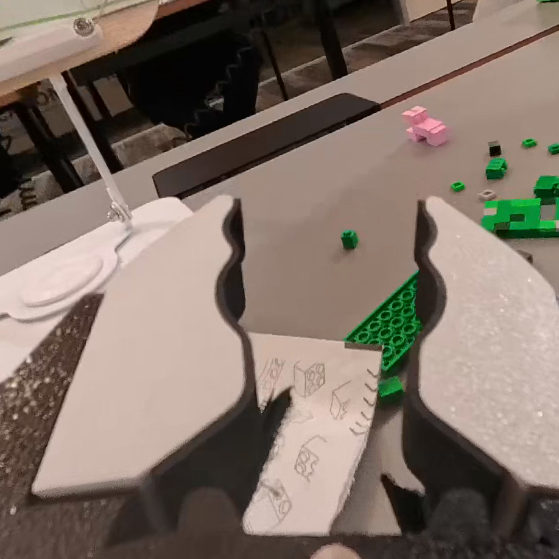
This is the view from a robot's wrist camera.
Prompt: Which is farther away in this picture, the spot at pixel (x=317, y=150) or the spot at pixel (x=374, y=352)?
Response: The spot at pixel (x=317, y=150)

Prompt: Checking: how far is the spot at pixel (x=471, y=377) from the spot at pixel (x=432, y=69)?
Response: 22.6 in

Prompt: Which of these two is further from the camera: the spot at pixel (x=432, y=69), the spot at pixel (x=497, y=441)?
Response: The spot at pixel (x=432, y=69)

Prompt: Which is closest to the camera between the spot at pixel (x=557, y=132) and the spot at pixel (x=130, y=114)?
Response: The spot at pixel (x=557, y=132)

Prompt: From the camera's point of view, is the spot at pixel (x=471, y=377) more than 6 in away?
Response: No

